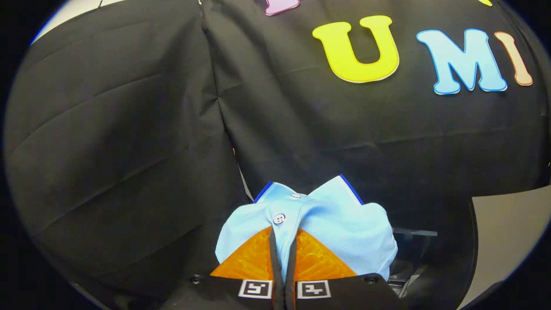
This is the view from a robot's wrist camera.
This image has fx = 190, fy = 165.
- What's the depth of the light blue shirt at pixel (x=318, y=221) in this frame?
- About 13.3cm.
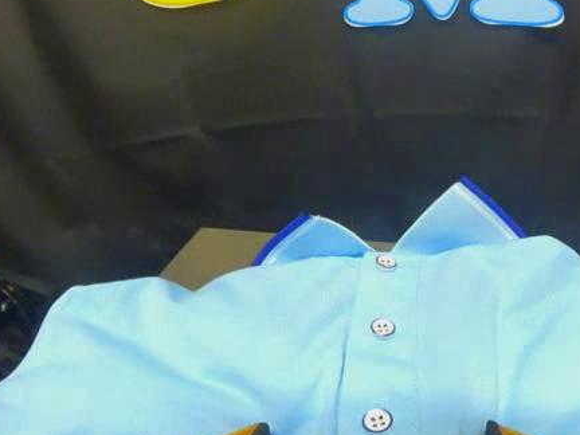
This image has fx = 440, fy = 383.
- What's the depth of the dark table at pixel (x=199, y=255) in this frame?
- About 29.7cm.
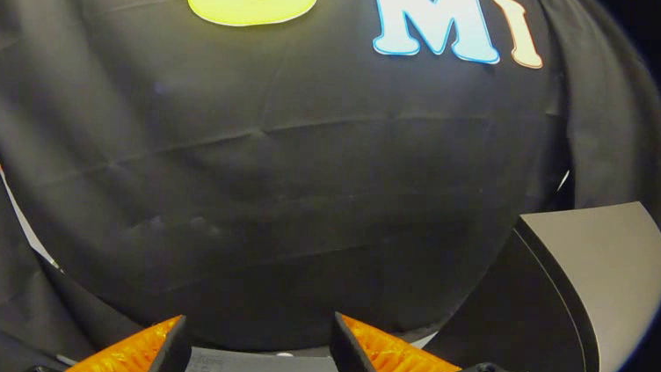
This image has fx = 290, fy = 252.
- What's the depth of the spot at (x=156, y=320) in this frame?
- About 64.1cm.
